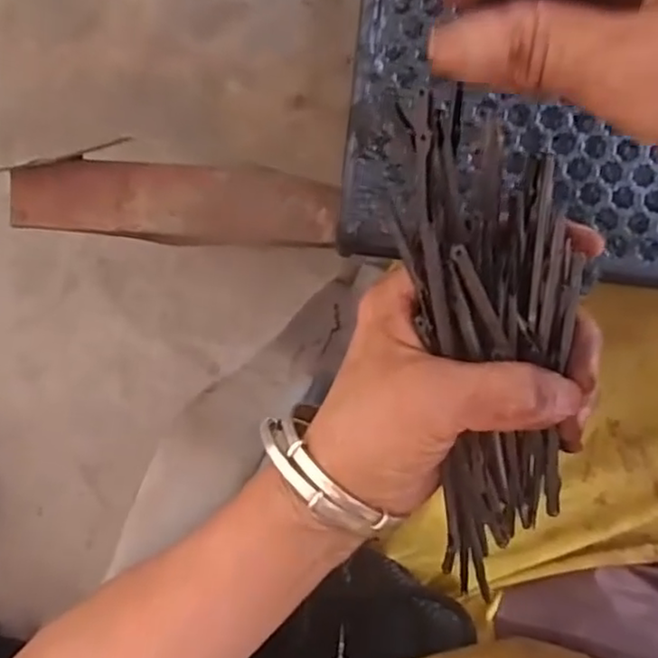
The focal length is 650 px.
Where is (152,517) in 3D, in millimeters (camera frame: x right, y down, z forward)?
(-79, 84, 289)

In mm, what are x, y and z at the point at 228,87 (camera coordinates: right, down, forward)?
(-51, -122, 329)

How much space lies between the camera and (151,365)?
89.4 centimetres

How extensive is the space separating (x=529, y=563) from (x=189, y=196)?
0.902 feet

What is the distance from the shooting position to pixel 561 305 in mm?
216

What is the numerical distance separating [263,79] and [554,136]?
154 millimetres

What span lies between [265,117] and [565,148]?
15.3 centimetres

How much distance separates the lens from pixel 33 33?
1.082ft

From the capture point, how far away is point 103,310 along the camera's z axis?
0.882 m

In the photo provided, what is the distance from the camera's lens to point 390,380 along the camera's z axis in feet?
0.701

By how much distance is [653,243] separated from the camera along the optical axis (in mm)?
242

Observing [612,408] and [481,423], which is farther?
[612,408]

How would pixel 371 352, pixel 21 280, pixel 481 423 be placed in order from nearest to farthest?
pixel 481 423 < pixel 371 352 < pixel 21 280

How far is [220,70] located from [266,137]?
40mm

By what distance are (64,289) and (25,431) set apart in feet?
0.678

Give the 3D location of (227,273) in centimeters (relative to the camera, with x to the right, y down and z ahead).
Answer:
(-13.7, -7.5, 87.5)

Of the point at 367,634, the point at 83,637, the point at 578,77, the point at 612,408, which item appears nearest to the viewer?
the point at 578,77

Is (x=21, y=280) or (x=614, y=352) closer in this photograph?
(x=614, y=352)

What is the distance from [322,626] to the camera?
0.337m

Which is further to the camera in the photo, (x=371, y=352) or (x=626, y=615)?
(x=626, y=615)

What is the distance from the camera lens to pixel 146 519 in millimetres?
289

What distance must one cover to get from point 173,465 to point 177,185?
15.0cm

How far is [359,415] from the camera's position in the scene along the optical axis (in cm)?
22.0
